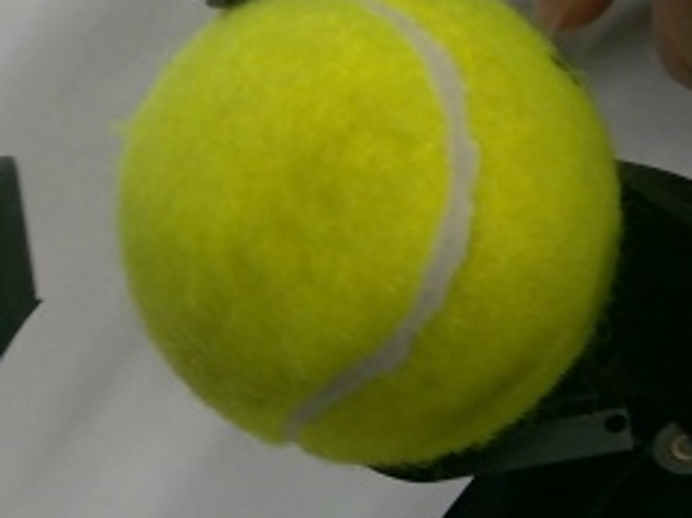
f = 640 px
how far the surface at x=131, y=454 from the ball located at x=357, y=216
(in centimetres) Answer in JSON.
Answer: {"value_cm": 14.0}
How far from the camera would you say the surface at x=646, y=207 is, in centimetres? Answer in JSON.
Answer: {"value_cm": 8.5}
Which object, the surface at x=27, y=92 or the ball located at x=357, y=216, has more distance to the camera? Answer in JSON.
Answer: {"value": "surface at x=27, y=92"}
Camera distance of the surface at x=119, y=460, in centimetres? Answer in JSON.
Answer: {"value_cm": 18.2}
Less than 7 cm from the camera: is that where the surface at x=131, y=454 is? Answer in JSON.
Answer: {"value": false}
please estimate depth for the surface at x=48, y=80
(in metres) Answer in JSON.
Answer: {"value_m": 0.151}
